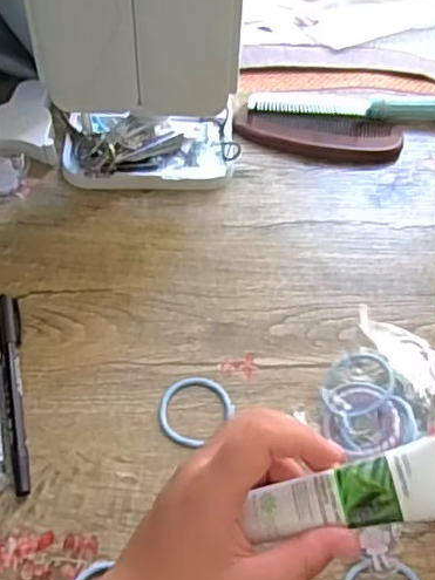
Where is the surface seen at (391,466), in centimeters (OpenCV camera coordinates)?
(8.5, 8.6, 33.0)

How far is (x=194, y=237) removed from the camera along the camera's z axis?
0.52 meters

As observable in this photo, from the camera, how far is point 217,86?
0.47 metres

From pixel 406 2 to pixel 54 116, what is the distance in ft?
2.02

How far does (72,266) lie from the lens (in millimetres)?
501

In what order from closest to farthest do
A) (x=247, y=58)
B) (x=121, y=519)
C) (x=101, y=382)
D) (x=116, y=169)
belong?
(x=121, y=519) < (x=101, y=382) < (x=116, y=169) < (x=247, y=58)

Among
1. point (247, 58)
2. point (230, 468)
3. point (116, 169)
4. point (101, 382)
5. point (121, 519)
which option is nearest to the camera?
point (230, 468)

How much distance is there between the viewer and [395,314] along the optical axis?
485 millimetres

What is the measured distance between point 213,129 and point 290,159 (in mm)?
71

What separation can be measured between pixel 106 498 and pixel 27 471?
0.05m

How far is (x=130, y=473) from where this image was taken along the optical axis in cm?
42.3

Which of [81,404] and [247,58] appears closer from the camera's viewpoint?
[81,404]

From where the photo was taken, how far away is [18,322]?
0.47 m

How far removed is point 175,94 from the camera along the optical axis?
479mm

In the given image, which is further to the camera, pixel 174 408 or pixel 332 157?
pixel 332 157

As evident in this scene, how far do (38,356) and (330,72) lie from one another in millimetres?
566

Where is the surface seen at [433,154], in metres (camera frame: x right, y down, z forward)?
(0.189, -0.119, 0.567)

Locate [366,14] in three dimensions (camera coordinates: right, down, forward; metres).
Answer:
(0.212, -0.391, 0.906)

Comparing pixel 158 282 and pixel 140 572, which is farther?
pixel 158 282

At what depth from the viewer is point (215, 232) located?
1.704 ft

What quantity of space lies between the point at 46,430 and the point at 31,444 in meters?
0.01

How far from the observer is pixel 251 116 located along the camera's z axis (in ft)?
1.92

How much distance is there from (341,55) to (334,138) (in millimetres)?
325
